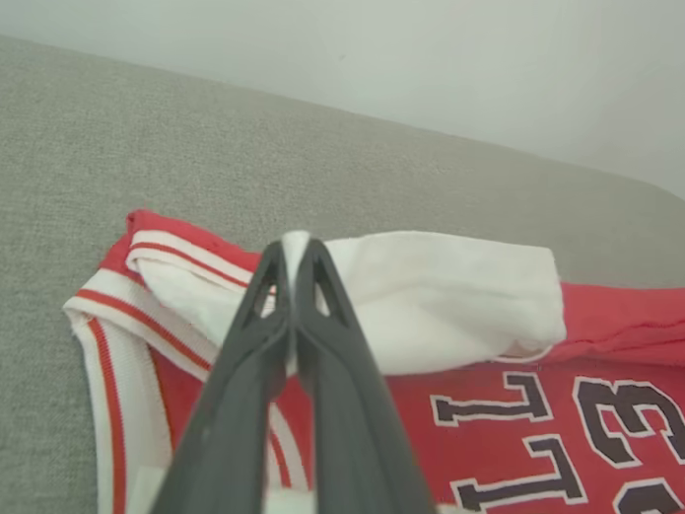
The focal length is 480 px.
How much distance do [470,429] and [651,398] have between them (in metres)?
0.124

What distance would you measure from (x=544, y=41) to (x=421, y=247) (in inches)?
22.52

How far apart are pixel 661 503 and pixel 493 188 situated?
0.252m

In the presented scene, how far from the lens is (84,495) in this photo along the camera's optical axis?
13.4 cm

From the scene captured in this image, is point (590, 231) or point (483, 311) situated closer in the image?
point (483, 311)

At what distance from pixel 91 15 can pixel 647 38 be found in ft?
2.247

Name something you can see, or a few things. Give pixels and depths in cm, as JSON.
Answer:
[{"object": "white sleeve", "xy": [434, 295], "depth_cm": 15.5}]

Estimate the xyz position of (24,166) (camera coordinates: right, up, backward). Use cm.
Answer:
(-14.8, 4.2, -20.5)

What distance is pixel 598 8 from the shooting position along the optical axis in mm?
600

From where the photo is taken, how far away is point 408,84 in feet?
1.942

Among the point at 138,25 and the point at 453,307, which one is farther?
the point at 138,25

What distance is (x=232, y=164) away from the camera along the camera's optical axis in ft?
0.901

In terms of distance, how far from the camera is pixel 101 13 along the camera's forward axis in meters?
0.431

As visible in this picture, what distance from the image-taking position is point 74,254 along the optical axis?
18.3 cm

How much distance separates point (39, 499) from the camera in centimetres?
12.8

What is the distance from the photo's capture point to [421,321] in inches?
6.13

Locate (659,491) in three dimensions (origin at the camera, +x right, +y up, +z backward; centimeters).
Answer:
(14.2, -10.6, -22.9)

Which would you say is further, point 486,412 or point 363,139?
point 363,139
